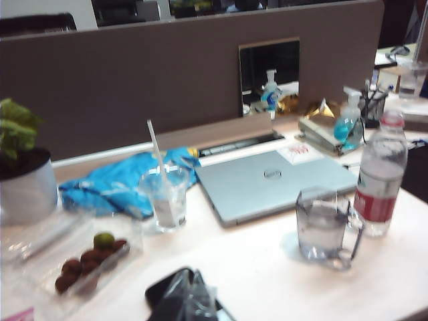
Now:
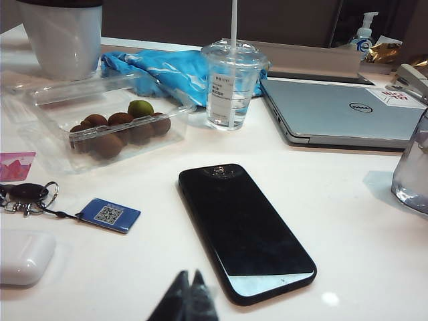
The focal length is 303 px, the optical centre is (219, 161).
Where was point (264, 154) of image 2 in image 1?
[206, 244]
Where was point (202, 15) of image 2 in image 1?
[134, 121]
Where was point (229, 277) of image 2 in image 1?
out of view
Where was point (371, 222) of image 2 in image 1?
[286, 283]
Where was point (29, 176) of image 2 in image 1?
out of view
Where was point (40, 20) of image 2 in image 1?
[4, 188]
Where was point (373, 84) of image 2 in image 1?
[284, 138]
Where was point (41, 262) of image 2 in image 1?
out of view
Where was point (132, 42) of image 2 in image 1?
[80, 158]
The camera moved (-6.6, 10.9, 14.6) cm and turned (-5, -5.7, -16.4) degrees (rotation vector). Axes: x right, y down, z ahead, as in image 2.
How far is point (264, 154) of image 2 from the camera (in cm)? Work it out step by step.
Match in image 1: (206, 244)
Lens distortion: small
Without the rotation = (206, 244) rotated by (5, 5.7, 16.4) degrees = (217, 214)
Parallax in y = 214 - 154 = 60 px
Pixels from centre = 214 - 161 = 53 px
Depth = (focal length * move down - pixels from centre * move ahead) / parallax = (303 * 10.9 - 53 * 14.6) / 60 = (3302.7 - 773.8) / 60 = 2528.9 / 60 = 42.1 cm
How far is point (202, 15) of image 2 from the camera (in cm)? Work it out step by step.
Match in image 1: (134, 121)
Lens distortion: small
Without the rotation = (134, 121) rotated by (5, 5.7, 16.4) degrees = (182, 77)
Parallax in y = 77 - 15 = 62 px
Pixels from centre = 77 - 161 = -84 px
Depth = (focal length * move down - pixels from centre * move ahead) / parallax = (303 * 10.9 - (-84) * 14.6) / 62 = (3302.7 - (-1226.4)) / 62 = 4529.1 / 62 = 73.1 cm
